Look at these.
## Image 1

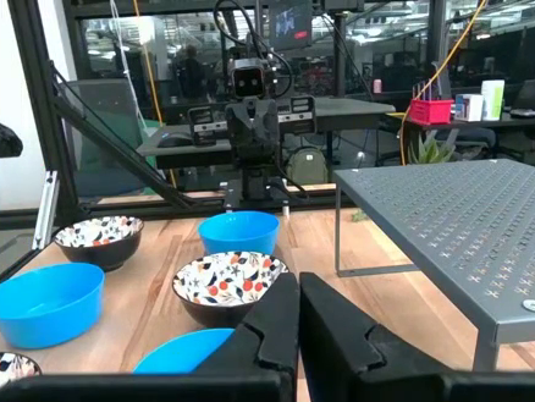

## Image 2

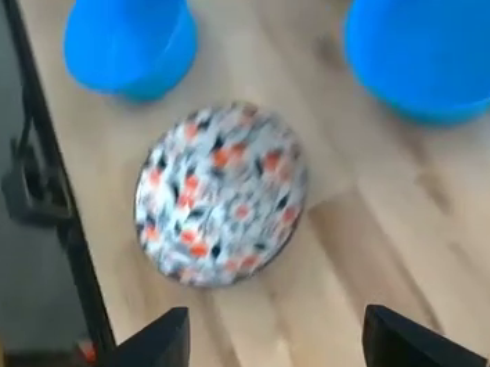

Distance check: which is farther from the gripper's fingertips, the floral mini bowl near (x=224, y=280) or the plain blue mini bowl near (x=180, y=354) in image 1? the floral mini bowl
